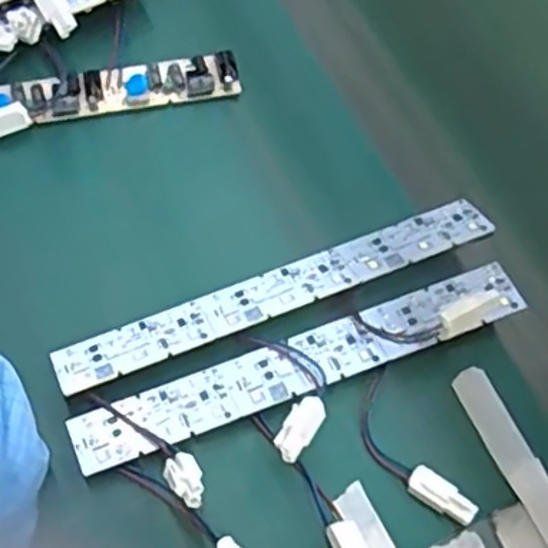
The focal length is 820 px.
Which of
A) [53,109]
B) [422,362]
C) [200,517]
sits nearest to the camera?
[200,517]

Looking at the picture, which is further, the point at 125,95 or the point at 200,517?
the point at 125,95

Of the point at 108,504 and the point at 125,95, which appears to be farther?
the point at 125,95

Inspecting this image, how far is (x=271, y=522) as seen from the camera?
308 mm

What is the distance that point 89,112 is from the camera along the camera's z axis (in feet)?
1.267

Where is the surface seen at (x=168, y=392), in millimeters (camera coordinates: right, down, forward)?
(-42, 47, 319)

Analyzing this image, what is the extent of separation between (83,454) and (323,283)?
0.392 feet

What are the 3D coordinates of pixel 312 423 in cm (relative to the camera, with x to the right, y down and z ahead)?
(1.4, 5.5, 29.9)

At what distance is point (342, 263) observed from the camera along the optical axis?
35.0 centimetres

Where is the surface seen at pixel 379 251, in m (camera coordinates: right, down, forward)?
(0.044, -0.009, 0.353)

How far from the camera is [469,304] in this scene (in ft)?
1.059

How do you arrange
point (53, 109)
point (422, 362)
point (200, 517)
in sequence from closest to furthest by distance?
point (200, 517)
point (422, 362)
point (53, 109)

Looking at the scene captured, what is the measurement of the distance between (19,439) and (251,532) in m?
0.095

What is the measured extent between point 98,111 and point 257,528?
0.676 ft

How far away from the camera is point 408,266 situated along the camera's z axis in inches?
13.91

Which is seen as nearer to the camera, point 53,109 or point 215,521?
point 215,521

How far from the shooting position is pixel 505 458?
32.9 centimetres

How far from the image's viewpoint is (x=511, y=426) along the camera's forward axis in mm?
336

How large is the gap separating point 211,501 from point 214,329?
0.068 m

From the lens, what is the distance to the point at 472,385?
345 millimetres

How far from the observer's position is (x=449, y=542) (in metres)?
0.310

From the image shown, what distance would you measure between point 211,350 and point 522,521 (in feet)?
0.449

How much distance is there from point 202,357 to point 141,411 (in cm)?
3.3
